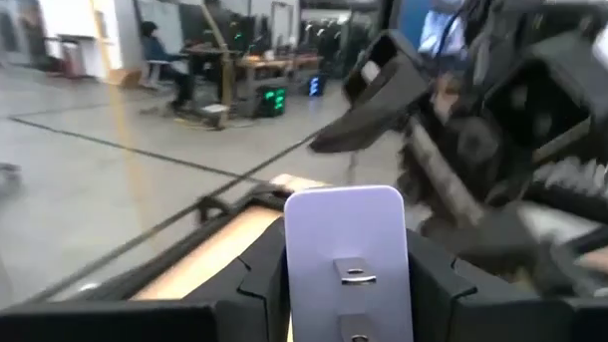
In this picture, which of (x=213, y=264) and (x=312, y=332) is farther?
(x=213, y=264)

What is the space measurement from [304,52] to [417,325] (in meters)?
5.213

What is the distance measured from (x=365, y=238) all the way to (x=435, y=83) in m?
0.147

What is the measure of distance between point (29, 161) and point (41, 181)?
615mm

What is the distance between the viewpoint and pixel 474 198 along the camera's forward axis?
0.185m

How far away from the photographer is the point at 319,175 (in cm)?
322.2

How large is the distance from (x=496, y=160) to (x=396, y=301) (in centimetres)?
14.0

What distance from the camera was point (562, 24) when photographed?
0.192 meters

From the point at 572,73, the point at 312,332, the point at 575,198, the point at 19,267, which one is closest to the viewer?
the point at 312,332

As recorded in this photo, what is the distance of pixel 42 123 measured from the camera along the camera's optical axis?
13.828 ft

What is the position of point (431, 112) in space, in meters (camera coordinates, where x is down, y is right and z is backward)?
(-0.036, 0.078, -0.198)

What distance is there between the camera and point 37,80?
17.503ft

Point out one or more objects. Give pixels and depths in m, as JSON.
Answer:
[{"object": "adapter", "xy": [346, 258], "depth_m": 0.076}]

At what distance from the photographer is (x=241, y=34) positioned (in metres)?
4.577

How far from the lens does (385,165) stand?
3515 mm

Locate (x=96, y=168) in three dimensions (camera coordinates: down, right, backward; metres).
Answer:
(-0.028, -1.977, -3.048)

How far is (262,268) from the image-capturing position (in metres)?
0.070

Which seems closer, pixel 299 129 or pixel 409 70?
pixel 409 70
